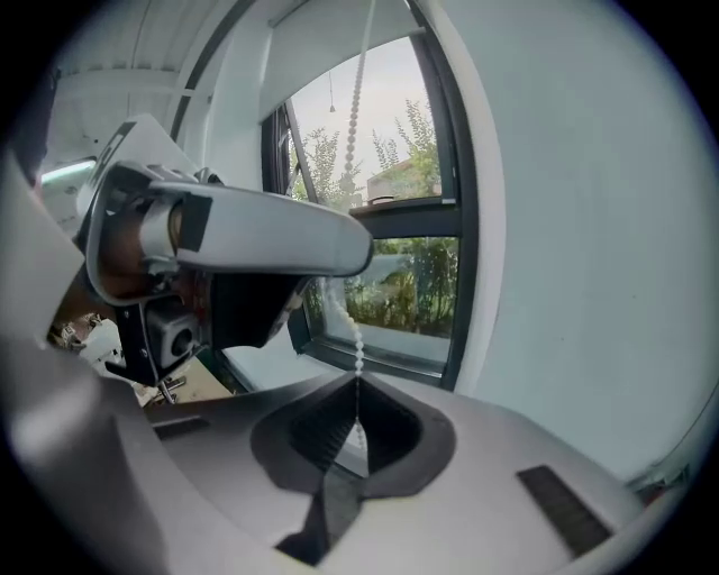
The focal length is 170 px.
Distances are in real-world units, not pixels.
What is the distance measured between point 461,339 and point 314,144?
1.011m

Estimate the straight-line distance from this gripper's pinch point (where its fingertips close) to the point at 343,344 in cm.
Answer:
84.4

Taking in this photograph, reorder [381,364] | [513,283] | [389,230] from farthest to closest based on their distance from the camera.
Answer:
1. [381,364]
2. [389,230]
3. [513,283]

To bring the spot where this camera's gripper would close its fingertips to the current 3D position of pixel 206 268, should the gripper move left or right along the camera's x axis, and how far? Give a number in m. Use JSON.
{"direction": "left", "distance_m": 0.046}

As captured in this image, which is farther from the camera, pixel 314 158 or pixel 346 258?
pixel 314 158

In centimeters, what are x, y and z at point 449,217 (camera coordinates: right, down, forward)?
(21.9, -18.0, 37.8)

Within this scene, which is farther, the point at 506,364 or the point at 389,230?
the point at 389,230

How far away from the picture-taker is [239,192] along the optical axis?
43 millimetres

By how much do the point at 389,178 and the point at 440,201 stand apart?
0.340m

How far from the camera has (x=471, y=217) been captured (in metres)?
0.313

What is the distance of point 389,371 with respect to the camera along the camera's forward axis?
2.274ft

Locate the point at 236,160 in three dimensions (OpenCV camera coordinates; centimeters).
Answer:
(-50.8, -52.2, 49.0)

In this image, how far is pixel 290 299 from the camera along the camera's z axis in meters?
0.093

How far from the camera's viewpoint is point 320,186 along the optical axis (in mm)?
756

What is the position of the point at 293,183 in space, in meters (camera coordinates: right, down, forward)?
(-0.343, -0.529, 0.735)

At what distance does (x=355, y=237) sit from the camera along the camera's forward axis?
6.3 centimetres

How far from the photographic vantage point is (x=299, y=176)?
2.455 ft

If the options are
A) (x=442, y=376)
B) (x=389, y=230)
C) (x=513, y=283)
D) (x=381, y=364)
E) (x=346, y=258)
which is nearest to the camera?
(x=346, y=258)

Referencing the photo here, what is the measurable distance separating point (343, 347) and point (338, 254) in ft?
2.907

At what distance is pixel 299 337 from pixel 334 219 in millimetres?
941

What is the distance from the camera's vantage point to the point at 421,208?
0.401m

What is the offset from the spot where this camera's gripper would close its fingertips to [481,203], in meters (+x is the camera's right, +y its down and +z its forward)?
(0.250, -0.227, 0.176)

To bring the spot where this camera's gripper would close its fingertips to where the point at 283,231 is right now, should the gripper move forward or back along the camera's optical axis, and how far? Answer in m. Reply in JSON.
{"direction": "back", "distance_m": 0.056}

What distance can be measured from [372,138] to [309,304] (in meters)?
0.854

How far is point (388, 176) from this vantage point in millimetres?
602

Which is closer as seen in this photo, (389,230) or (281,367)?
(389,230)

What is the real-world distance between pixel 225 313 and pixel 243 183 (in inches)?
29.64
